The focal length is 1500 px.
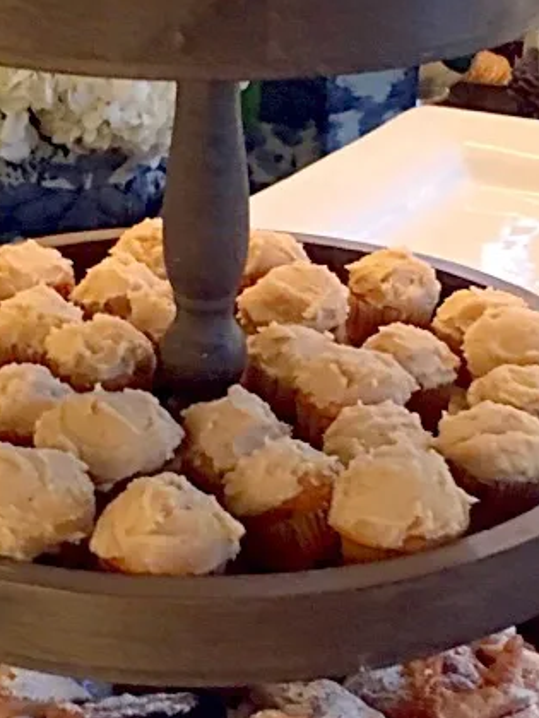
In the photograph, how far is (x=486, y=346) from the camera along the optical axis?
74cm

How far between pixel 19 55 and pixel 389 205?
0.88 metres

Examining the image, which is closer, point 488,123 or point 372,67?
point 372,67

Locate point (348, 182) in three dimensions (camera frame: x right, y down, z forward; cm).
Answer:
(7, -16, 134)

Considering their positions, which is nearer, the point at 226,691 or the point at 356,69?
the point at 356,69

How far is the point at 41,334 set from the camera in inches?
28.6

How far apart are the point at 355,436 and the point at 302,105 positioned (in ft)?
2.89

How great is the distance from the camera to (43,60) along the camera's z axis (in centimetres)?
51

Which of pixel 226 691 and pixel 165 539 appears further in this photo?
pixel 226 691

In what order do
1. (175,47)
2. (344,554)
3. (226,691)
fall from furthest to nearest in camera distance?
(226,691), (344,554), (175,47)

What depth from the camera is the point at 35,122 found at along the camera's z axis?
118cm

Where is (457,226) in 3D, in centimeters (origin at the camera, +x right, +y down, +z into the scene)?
(17, -12, 138)

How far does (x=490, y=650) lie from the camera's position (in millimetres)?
799

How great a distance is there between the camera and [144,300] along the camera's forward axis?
2.47 feet

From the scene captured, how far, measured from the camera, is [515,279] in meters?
1.27

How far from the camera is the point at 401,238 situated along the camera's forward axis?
1.34 m

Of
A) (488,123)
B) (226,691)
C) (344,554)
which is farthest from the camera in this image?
(488,123)

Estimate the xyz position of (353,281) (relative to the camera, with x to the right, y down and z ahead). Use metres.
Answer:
(0.05, -0.04, 0.82)

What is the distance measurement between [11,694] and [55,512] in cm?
19

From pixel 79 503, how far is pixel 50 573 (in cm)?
4

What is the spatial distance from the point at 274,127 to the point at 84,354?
83 cm

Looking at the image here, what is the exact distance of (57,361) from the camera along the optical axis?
70cm

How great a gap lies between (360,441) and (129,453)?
99mm
